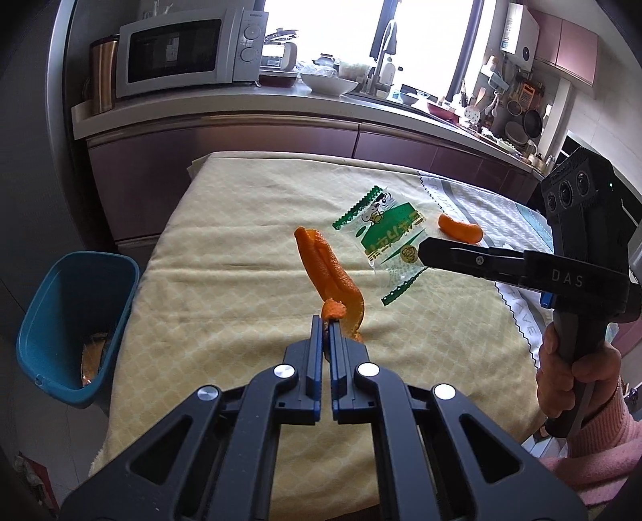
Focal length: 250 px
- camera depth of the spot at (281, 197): 0.287 m
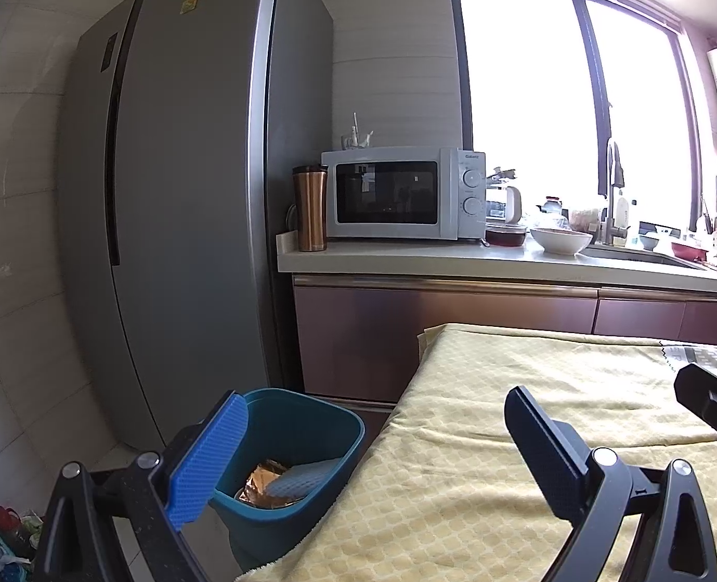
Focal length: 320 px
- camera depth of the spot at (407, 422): 0.277 m
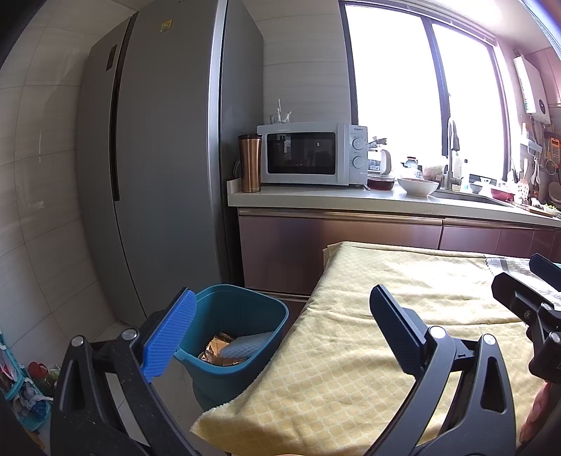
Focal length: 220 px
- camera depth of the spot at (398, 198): 0.640 m
